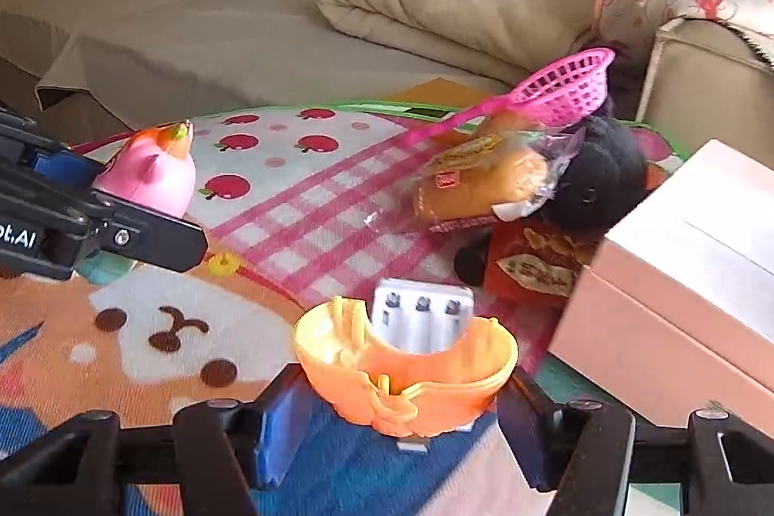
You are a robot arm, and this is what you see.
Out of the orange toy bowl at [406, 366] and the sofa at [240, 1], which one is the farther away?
The sofa is further.

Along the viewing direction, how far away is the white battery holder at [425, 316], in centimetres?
12.8 cm, roughly.

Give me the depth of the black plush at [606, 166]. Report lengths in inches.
I'd say 13.0 in.

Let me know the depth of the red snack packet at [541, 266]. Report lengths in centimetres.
Around 30.3 cm.

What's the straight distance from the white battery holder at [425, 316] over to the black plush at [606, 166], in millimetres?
They're about 241 mm apart.

